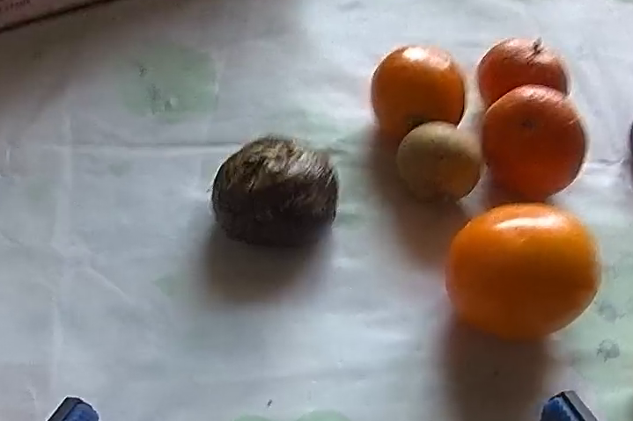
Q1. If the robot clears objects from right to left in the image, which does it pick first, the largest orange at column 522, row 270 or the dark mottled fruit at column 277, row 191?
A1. the largest orange

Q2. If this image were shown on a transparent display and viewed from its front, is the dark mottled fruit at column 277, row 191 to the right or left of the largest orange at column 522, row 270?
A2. left

